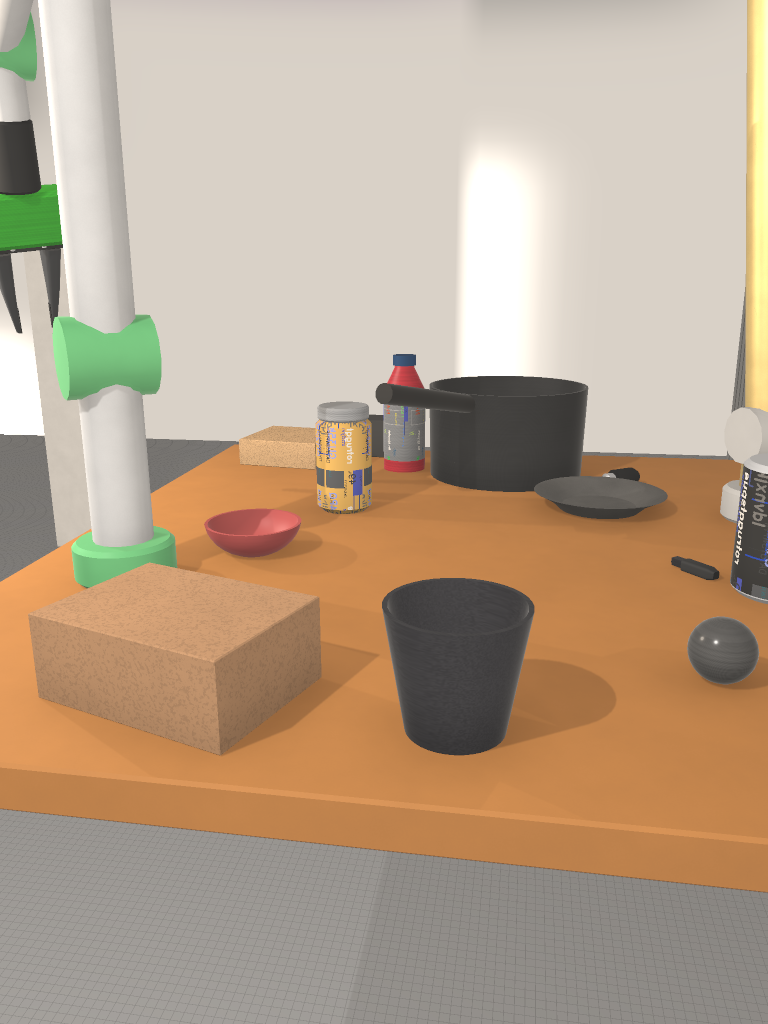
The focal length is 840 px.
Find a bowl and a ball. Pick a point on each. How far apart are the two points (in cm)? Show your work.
Bowl: at (253, 526), depth ≈ 83.4 cm
Ball: at (723, 650), depth ≈ 52.1 cm
Difference in the image plane ≈ 34.6 cm
Depth difference = 83.4 - 52.1 = 31.3 cm
Distance = sqrt(difference in the image plane^2 + depth difference^2) = sqrt(34.6^2 + 31.3^2) = 46.7 cm
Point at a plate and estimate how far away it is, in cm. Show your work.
Position in the image: (600, 496)
Opposite edges: (543, 497), (667, 497)
Apparent size = 667 - 543 = 124 px
Actual size ≈ 13.2 cm
Distance from the camera = focal length * actual size / apparent size = 840 * 13.2 / 124 = 89.4 cm
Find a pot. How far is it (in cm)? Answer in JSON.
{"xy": [499, 429], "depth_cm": 99.2}
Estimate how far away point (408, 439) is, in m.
1.10
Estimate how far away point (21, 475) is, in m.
4.74
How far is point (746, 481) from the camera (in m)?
0.67
